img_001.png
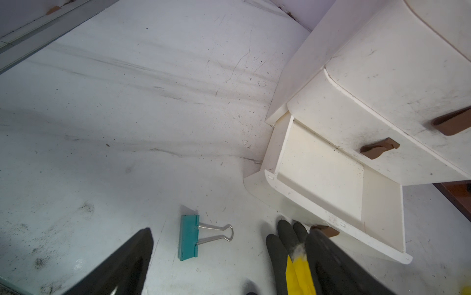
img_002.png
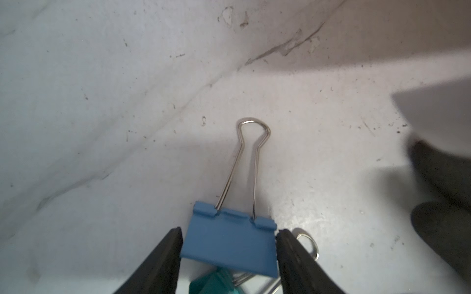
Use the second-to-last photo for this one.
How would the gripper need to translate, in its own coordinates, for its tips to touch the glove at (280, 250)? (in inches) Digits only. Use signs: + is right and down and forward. 2.7, 5.7, 3.3
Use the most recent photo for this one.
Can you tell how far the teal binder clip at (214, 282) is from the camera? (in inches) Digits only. 3.8
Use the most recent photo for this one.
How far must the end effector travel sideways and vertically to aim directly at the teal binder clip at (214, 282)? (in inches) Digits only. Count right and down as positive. -0.4, 0.9
